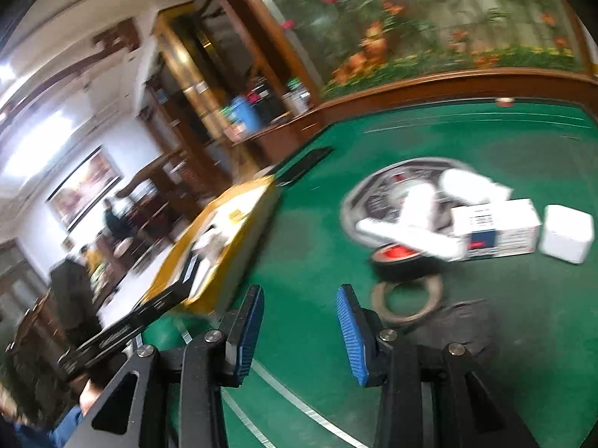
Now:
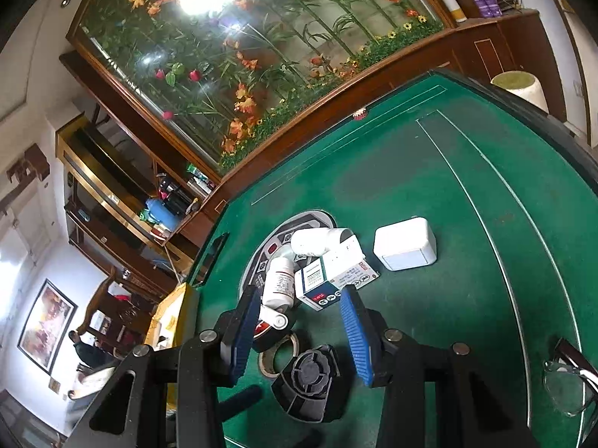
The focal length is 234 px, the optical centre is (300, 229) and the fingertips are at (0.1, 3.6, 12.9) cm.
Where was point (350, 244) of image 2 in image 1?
[524, 205]
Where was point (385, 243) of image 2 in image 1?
[559, 221]
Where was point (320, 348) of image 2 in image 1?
[481, 302]
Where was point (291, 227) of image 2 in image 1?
[427, 166]
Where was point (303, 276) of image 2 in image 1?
[470, 214]
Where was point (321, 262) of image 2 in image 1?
[490, 208]
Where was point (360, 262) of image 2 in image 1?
[536, 226]
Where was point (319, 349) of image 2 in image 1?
[478, 302]
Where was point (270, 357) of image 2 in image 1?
[383, 295]
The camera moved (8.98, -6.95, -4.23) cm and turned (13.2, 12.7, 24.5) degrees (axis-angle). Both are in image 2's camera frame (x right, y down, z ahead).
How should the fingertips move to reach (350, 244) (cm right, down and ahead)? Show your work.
Match in image 1: (524, 205)
Lens distortion: too large to triangulate
Depth ≈ 21.3 cm
Right of the camera = (x - centre x) × depth / focal length = (350 - 300) × 21.3 / 234 = 4.6 cm
Down from the camera = (y - centre y) × depth / focal length = (244 - 229) × 21.3 / 234 = 1.4 cm
From the fingertips = (right, down, depth) - fingertips = (4.6, 1.4, 21.3) - (0.1, 3.6, 12.9) = (4.5, -2.2, 8.4) cm
Would closing now pinch that exact spot? no
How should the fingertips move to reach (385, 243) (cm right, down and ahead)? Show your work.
Match in image 1: (559, 221)
Lens distortion: too large to triangulate
Depth ≈ 18.3 cm
Right of the camera ≈ 7.0 cm
Down from the camera ≈ 1.2 cm
From the fingertips = (right, down, depth) - fingertips = (7.0, 1.2, 18.3) - (0.1, 3.6, 12.9) = (6.9, -2.4, 5.4) cm
Would closing now pinch that exact spot? no
